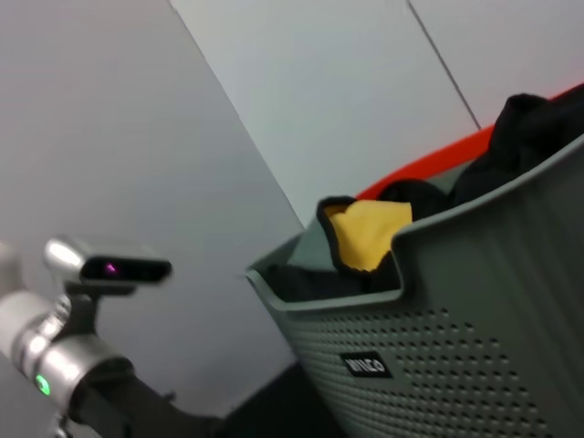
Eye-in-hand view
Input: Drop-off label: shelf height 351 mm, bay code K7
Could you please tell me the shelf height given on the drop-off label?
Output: 351 mm
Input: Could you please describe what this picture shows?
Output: A tilted view shows a grey perforated basket holding dark and yellow fabric, with a blurry robot arm and a camera-like device to the left against a pale background.
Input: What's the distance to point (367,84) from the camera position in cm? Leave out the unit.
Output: 68.5
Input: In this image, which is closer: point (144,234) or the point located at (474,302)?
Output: point located at (474,302)
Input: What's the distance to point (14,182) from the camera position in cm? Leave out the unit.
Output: 74.3
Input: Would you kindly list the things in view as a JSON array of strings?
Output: ["grey perforated basket", "dark fabric", "yellow fabric", "red curved edge", "robot arm", "camera-like device", "pale wall or panels"]
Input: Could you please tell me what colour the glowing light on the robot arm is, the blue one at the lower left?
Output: It's green, not blue.
